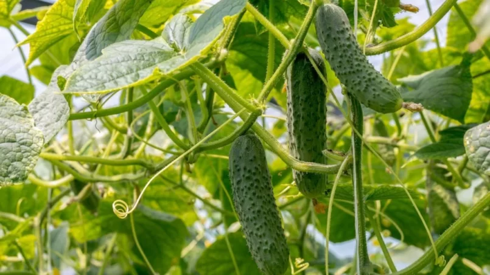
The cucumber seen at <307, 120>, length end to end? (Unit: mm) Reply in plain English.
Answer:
106 millimeters, roughly.
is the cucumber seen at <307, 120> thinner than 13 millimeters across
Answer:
No
